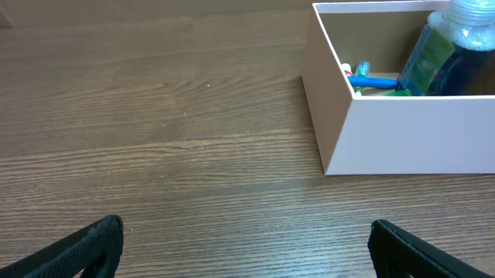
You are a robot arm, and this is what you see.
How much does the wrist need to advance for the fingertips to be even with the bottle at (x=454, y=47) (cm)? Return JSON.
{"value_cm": 20.0}
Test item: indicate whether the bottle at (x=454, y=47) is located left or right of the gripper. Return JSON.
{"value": "right"}
